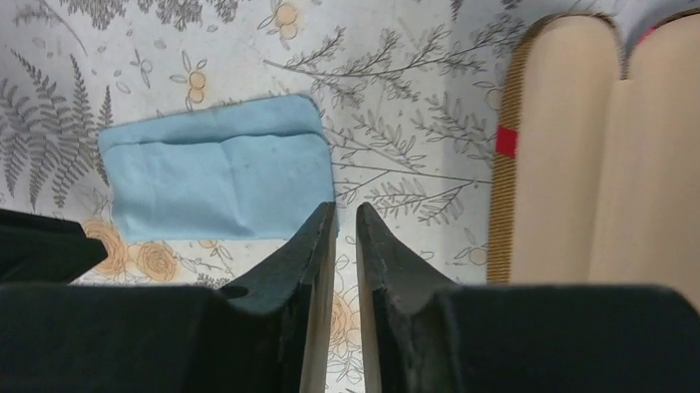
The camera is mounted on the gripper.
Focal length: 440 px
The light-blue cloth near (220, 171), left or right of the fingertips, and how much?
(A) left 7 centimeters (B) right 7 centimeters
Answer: A
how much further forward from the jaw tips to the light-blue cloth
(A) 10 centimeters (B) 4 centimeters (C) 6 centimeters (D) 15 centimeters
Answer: C
